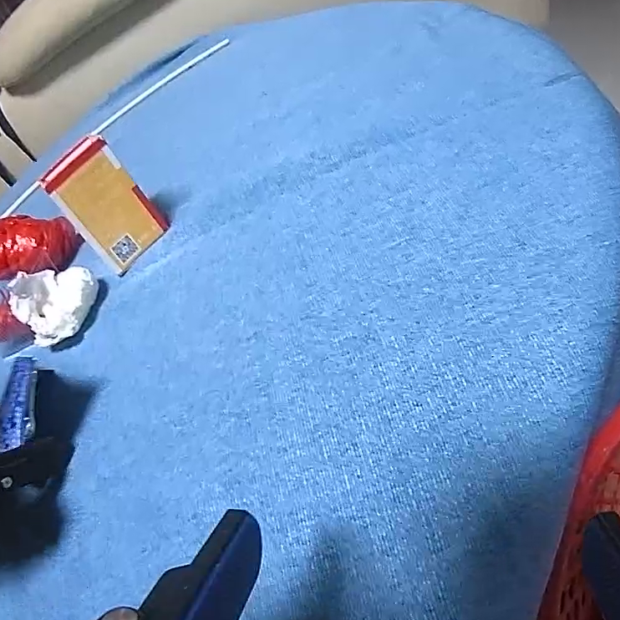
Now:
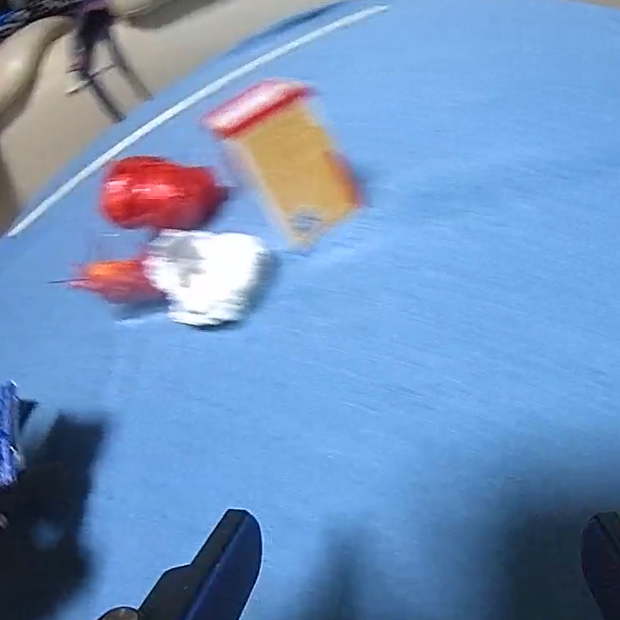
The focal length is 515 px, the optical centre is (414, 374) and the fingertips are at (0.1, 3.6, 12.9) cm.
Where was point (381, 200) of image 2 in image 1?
[183, 217]
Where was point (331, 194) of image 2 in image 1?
[142, 221]
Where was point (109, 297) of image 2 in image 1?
out of view
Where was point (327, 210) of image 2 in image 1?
[142, 235]
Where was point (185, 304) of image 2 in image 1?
[40, 331]
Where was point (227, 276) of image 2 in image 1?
[65, 302]
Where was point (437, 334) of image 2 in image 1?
[208, 315]
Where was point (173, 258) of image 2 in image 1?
[26, 295]
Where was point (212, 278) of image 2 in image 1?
[56, 306]
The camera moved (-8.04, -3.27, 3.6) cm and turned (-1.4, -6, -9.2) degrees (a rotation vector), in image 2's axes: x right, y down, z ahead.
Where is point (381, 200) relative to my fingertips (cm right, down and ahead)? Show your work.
In image 1: (183, 217)
Lens distortion: too large to triangulate
Estimated depth ≈ 27.8 cm
Right of the camera ≈ -1.9 cm
Down from the camera ≈ -9.8 cm
From the fingertips = (right, down, depth) - fingertips = (-1.9, -9.8, 27.8) - (0.1, 3.6, 12.9) = (-2.0, -13.4, 14.9) cm
Between the fingers? no
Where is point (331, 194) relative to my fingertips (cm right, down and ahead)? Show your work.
In image 1: (142, 221)
Lens distortion: too large to triangulate
Estimated depth ≈ 25.4 cm
Right of the camera ≈ -4.3 cm
Down from the camera ≈ -9.4 cm
From the fingertips = (right, down, depth) - fingertips = (-4.3, -9.4, 25.4) - (0.1, 3.6, 12.9) = (-4.4, -13.0, 12.5) cm
Between the fingers? no
